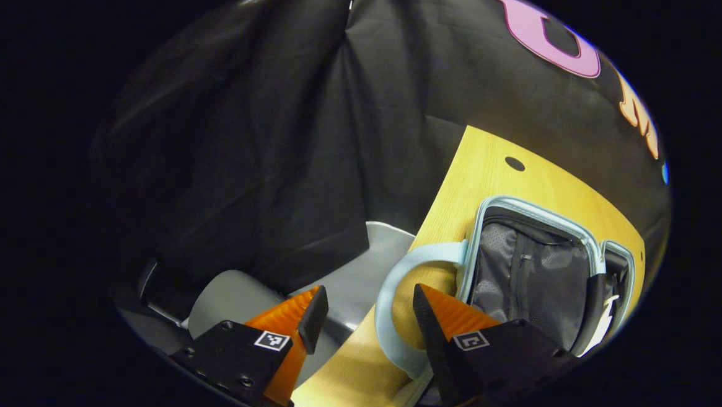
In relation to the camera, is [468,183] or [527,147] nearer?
[468,183]

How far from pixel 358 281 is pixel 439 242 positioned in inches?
29.41

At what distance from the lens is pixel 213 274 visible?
1.541 ft

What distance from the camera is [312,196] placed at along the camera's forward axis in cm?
63.4

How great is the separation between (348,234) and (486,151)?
25.20 inches

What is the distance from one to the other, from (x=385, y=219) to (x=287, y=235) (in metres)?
0.57

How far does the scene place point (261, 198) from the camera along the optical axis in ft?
1.69

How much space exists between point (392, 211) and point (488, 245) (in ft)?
2.59

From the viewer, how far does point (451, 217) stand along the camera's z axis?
0.892 ft

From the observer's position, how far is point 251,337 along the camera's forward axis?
0.186ft

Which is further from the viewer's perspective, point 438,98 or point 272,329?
point 438,98

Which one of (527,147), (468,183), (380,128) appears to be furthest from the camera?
(380,128)

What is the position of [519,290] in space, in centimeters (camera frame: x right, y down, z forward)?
(17.5, 11.1, 14.8)

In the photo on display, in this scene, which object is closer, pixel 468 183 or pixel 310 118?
pixel 468 183

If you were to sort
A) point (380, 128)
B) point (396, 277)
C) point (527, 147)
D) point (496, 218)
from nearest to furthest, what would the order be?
point (396, 277) < point (496, 218) < point (527, 147) < point (380, 128)

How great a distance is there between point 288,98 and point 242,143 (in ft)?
0.56

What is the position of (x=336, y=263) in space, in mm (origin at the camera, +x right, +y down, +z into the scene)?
(-116, 317, 887)

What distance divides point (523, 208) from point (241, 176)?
57.6 centimetres

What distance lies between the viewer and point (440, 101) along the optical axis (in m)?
0.48

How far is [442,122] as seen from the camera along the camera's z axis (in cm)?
53.1

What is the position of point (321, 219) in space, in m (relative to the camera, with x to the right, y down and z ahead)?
(-0.142, 0.067, 0.708)

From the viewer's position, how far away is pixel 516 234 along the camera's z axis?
0.639 feet

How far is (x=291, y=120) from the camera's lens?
0.46 metres
